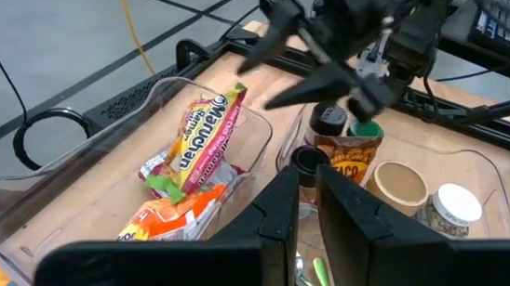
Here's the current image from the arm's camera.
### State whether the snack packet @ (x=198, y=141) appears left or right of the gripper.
Left.

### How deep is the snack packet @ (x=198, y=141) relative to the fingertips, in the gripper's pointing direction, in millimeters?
190 millimeters.

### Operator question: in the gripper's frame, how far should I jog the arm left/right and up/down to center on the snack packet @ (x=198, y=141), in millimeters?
92 millimeters left, 70 millimeters down.

